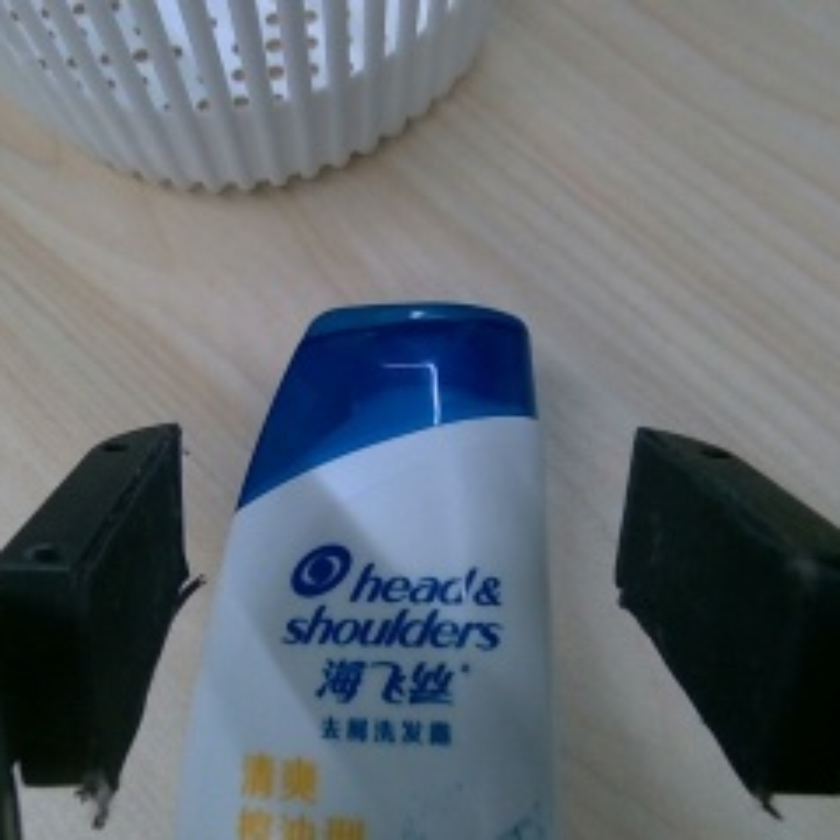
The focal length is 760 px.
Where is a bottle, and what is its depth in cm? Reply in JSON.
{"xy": [372, 708], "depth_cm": 10.9}
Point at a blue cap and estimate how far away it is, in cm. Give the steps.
Location: (404, 369)
Edge pixels: (270, 413), (527, 333)
Span in pixels = sqrt((527 - 270)**2 + (413 - 333)**2) = 269 px
Physical span ~ 4.8 cm
Depth = focal length * physical span / span in pixels = 760 * 4.8 / 269 = 13.6 cm
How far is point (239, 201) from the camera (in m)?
0.179
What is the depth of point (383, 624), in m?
0.112
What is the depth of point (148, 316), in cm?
17.1
